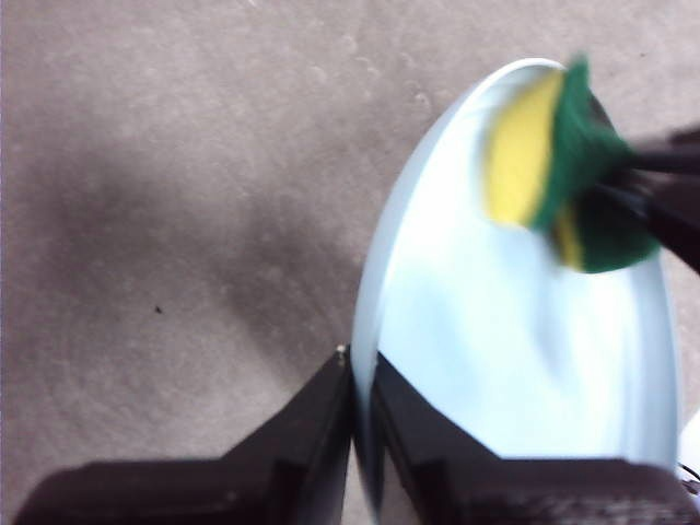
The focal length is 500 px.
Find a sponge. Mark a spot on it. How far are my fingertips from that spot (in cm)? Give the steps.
Where the fingertips would meet: at (358, 363), depth ≈ 13.3 cm
Sponge: at (550, 150), depth ≈ 17.4 cm
Ahead = object depth − fingertip depth = 17.4 − 13.3 = 4.1 cm
Right of the fingertips ≈ 6.7 cm
Down from the fingertips ≈ -6.6 cm
Straight-line distance = √(ahead² + right² + down²) = √(4.1² + 6.7² + (-6.6)²) = 10.3 cm
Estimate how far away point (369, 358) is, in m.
0.111
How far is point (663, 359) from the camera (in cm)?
22.0
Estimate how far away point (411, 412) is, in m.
0.094
